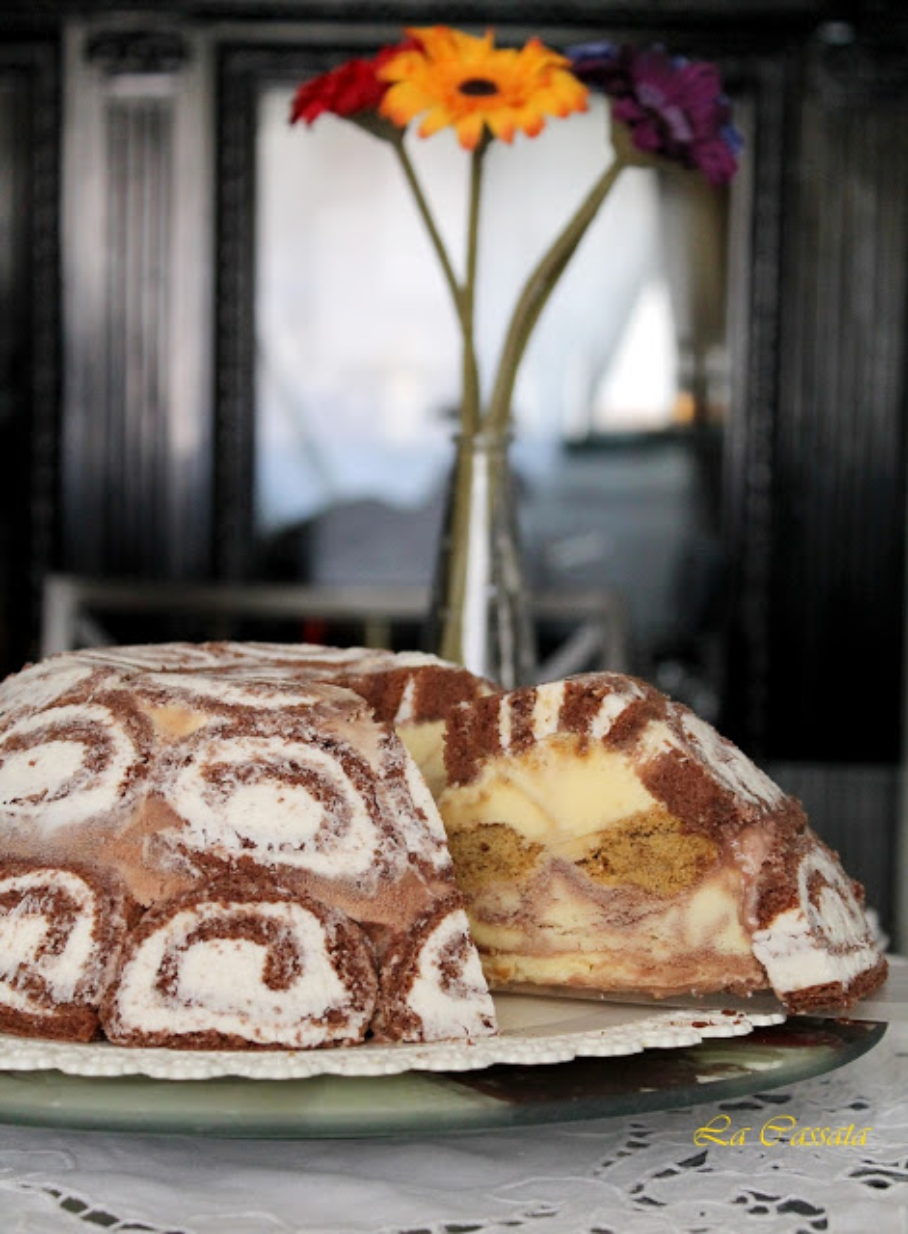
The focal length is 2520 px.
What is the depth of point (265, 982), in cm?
81.2
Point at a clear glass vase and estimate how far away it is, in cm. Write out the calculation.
Pixel: (482, 569)
Opposite edges: (477, 432), (488, 677)
Size in the image = sqrt((488 - 477)^2 + (677 - 432)^2) = 245 px
Actual size: about 10.7 cm
Distance = focal length * actual size / size in the image = 2520 * 10.7 / 245 = 110.1 cm
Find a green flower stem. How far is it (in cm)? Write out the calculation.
Pixel: (452, 282)
Opposite edges: (401, 135), (475, 429)
Size in the image = sqrt((475 - 401)^2 + (429 - 135)^2) = 303 px
Actual size: about 13.3 cm
Distance = focal length * actual size / size in the image = 2520 * 13.3 / 303 = 110.6 cm
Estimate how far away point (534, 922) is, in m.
0.926
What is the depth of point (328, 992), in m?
0.818
